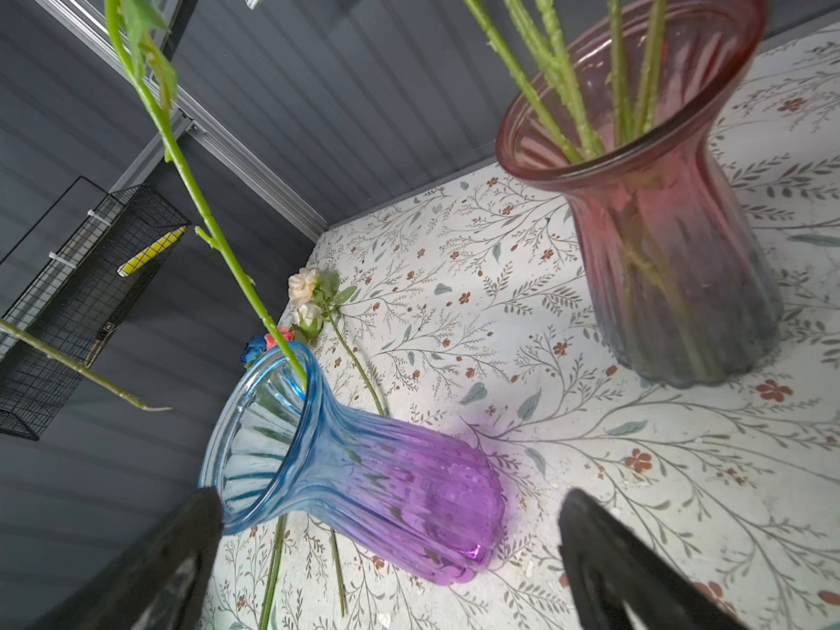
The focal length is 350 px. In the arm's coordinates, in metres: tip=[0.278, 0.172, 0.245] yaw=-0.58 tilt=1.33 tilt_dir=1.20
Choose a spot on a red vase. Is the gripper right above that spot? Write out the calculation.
Red vase: pixel (686, 298)
Where the gripper would land: (622, 610)
Offset right in the image ≈ 0.108 m
Offset up in the image ≈ 0.108 m
Image right, in the arm's axes = (cos(yaw), sin(yaw)) = (cos(-0.58), sin(-0.58)) = (0.836, -0.548)
Image up, in the arm's axes = (-sin(yaw), cos(yaw)) = (0.548, 0.836)
Move = offset right × image right + offset up × image up = 0.108 × (0.836, -0.548) + 0.108 × (0.548, 0.836) = (0.149, 0.031) m
Target = tip + move = (0.278, 0.172) + (0.149, 0.031) = (0.427, 0.203) m
Length of the move = √(0.149² + 0.031²) = 0.152 m
Lined up (within 0.02 m)? 0.152 ≥ 0.02, so no
